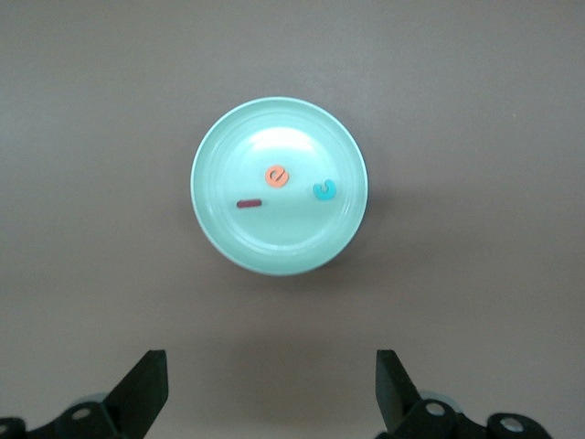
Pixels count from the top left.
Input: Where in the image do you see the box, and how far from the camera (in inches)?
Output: The camera can't see the box from here.
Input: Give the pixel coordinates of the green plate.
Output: column 274, row 251
